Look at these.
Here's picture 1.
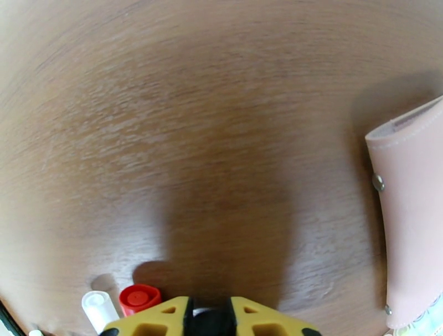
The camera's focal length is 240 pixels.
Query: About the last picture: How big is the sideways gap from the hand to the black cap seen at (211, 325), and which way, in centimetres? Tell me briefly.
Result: About 0.4 centimeters left.
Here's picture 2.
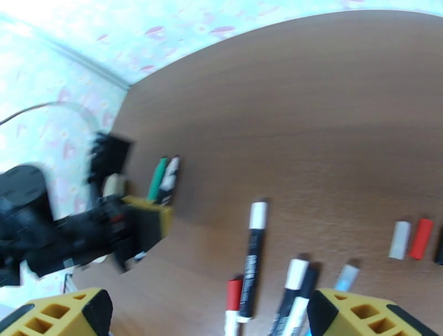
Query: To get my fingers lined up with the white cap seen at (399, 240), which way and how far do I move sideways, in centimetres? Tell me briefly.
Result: Estimate: 17.5 centimeters right.
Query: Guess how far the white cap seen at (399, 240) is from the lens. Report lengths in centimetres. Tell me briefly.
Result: 16.3 centimeters, roughly.
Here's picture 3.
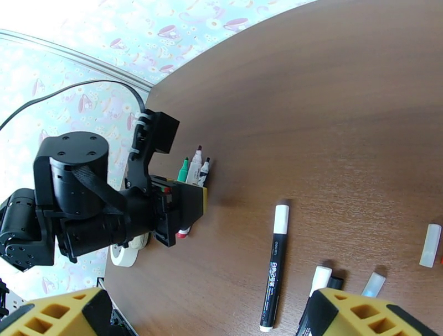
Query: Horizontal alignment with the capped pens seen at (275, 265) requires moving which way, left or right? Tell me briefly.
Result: Confirmed: right.
